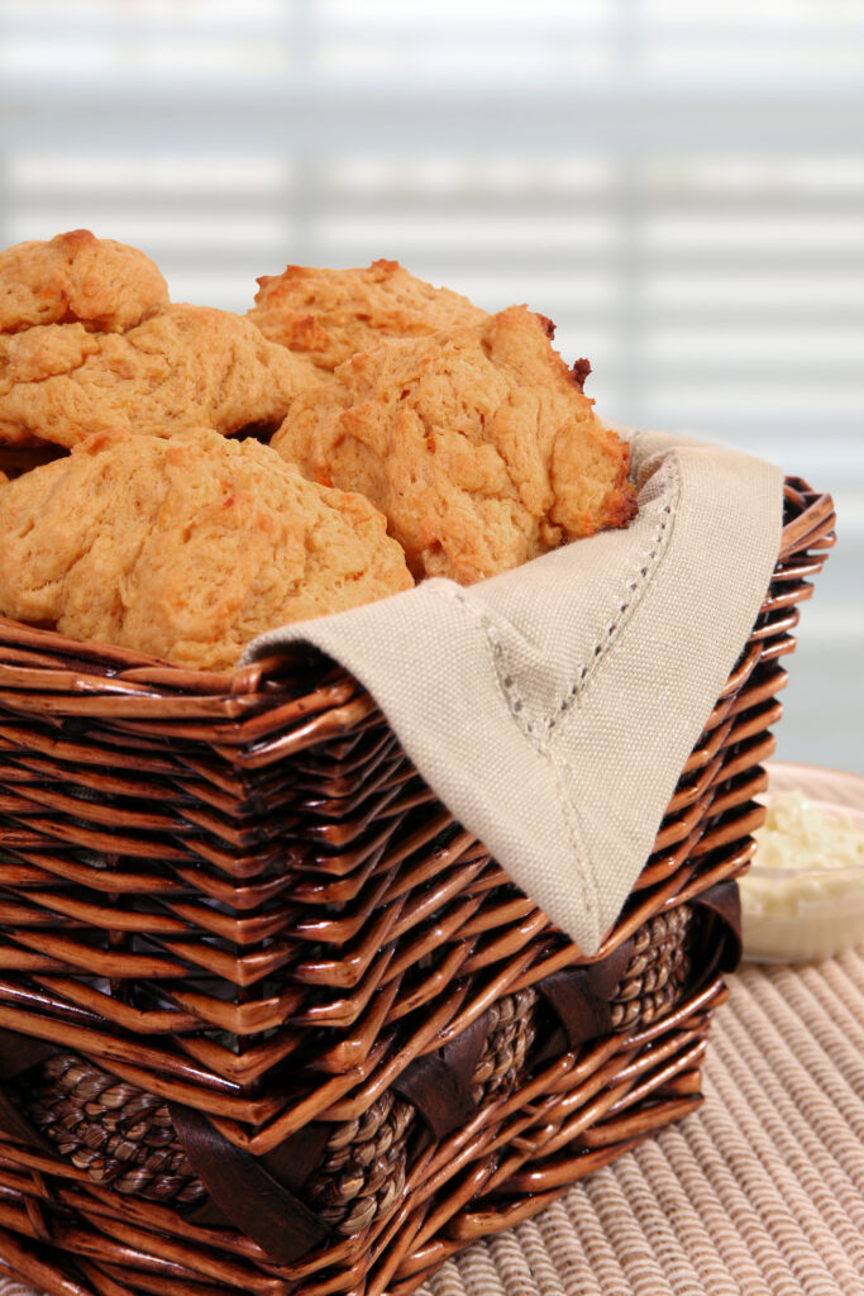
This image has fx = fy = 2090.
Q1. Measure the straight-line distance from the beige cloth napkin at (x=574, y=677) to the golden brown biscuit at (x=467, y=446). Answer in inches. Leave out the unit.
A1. 3.0

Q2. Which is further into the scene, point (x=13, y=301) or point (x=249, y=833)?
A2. point (x=13, y=301)

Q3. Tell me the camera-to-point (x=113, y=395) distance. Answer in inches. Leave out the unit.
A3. 19.7

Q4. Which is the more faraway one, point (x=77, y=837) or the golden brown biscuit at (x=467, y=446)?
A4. golden brown biscuit at (x=467, y=446)

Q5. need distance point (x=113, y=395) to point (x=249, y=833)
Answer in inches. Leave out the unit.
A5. 5.7

